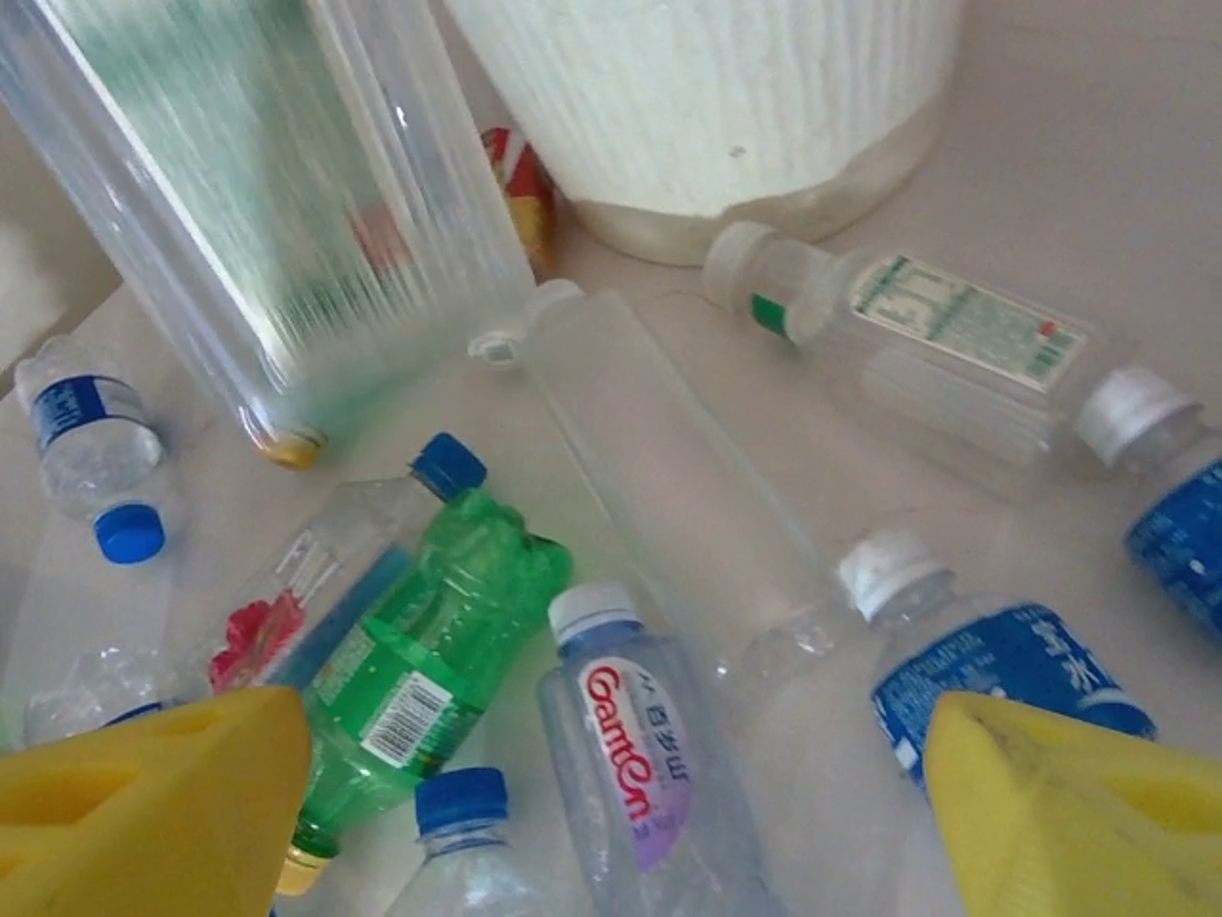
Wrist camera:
### How far does the camera sit from the green-white label at (930, 306), in cm?
roughly 26.4 cm

### Compute the depth of the green bottle in camera coordinates. Report lengths in cm.
roughly 26.8 cm

